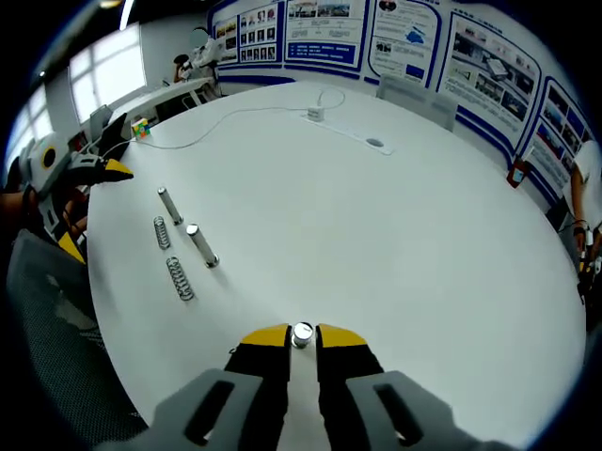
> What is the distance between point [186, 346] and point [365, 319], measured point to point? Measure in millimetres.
173mm
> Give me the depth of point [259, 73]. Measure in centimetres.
241.4cm
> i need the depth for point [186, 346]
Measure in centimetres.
13.9cm
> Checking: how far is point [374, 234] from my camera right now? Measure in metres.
0.235m
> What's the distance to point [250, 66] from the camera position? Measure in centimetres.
238.1cm
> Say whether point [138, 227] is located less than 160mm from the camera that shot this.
No
